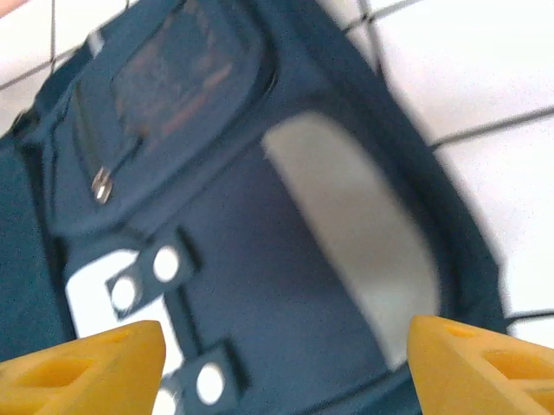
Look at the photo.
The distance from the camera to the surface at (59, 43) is 347 millimeters.
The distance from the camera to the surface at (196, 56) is 188 millimeters.
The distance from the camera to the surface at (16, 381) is 62 millimeters.
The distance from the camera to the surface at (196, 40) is 190 millimeters.
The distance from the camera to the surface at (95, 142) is 207 millimeters.
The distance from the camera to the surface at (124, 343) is 75 millimeters.
